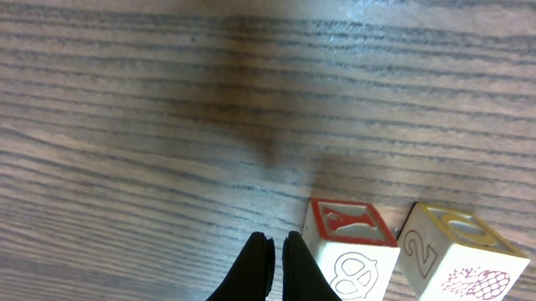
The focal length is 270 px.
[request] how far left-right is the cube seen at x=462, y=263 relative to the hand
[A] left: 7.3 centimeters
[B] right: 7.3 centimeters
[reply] B
